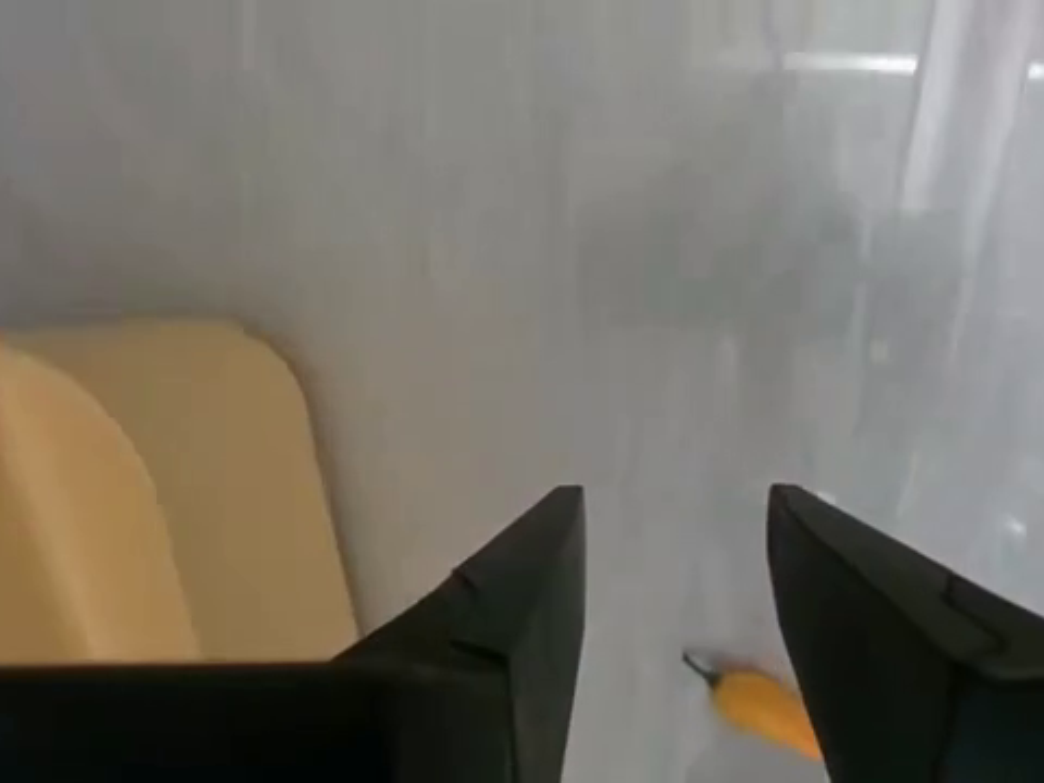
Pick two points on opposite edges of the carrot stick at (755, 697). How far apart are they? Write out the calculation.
Physical size ≈ 1.9 cm
Opposite edges: (742, 730), (765, 674)
Size in pixels = √((765 − 742)² + (730 − 674)²) = 61 px
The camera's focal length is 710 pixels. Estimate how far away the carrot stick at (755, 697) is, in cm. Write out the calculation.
Depth = focal length × physical size ÷ size in pixels = 710 × 1.9 ÷ 61 = 22.1 cm
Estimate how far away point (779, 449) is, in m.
0.209
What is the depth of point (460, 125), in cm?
19.6
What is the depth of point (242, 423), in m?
0.192
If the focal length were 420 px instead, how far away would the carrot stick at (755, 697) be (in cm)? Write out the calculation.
Depth = focal length × physical size ÷ size in pixels = 420 × 1.9 ÷ 61 = 13.1 cm
